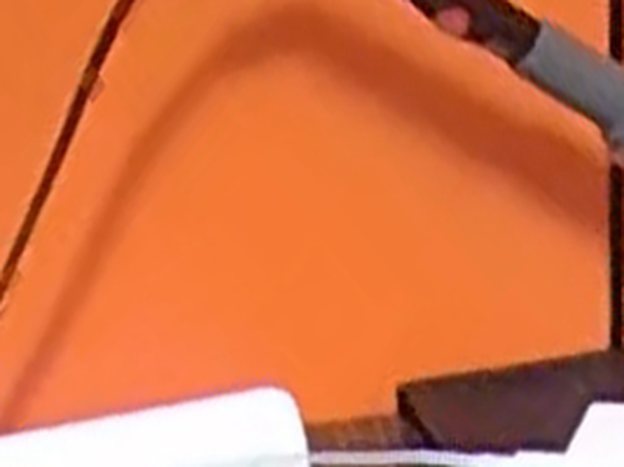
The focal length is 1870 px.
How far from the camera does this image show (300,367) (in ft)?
1.808

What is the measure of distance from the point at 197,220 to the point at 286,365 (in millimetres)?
54

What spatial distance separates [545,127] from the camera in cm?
53.9

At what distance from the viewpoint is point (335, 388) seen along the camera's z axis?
21.87 inches

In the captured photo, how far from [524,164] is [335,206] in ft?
0.183

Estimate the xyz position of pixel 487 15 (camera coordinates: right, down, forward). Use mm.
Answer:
(45, -56, 485)

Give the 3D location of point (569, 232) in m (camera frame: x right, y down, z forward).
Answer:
(0.075, 0.000, 0.551)

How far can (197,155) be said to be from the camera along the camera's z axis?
1.703ft

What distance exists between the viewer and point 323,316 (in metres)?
0.547

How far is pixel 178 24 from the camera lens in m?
0.493

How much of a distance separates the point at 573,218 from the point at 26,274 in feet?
0.524

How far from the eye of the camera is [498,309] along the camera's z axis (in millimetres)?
558

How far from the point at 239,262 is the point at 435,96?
73 mm

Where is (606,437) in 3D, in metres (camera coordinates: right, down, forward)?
(0.074, 0.051, 0.470)

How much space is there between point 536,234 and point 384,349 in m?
0.056

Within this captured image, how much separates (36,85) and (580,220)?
17.0cm

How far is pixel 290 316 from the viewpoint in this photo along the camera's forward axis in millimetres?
546

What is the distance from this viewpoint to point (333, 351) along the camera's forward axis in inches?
21.71
